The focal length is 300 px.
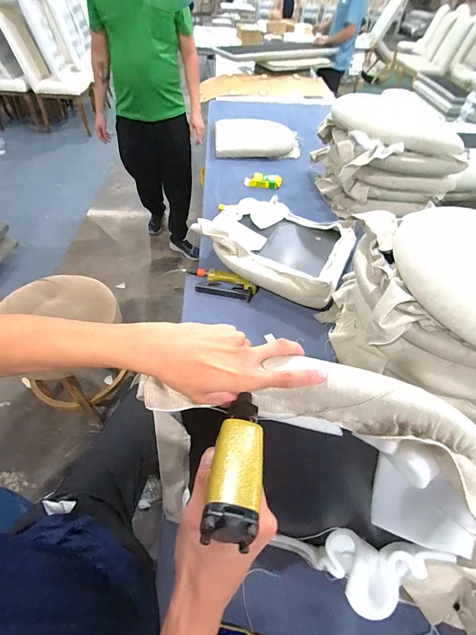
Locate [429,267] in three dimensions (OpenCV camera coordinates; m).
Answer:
(0.354, -0.092, 0.560)

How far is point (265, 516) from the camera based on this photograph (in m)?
0.260

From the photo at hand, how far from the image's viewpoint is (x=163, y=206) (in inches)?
94.62

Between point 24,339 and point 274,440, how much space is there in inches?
17.95

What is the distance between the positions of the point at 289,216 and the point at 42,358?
41.66 inches

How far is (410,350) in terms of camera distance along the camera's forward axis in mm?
658

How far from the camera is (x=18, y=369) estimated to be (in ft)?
0.966

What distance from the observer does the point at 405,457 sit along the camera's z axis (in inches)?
12.25

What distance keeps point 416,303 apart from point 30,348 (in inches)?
24.33

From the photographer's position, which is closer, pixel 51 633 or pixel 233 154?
pixel 51 633

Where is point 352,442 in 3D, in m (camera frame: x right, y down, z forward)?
(0.202, 0.221, 0.533)

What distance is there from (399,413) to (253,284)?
685 millimetres

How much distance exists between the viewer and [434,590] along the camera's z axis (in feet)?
1.548

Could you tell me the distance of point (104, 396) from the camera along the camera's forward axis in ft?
4.395

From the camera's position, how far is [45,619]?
25.1 cm

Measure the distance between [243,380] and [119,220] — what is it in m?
2.670

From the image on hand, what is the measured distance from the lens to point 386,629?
516 millimetres

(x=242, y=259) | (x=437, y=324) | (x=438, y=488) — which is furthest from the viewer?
(x=242, y=259)

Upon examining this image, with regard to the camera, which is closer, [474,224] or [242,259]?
[474,224]

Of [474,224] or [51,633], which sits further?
[474,224]

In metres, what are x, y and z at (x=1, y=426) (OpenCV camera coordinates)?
(-1.109, 0.511, 1.417)

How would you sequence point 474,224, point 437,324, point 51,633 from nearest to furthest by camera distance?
point 51,633
point 437,324
point 474,224

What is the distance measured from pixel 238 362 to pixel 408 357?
1.709ft
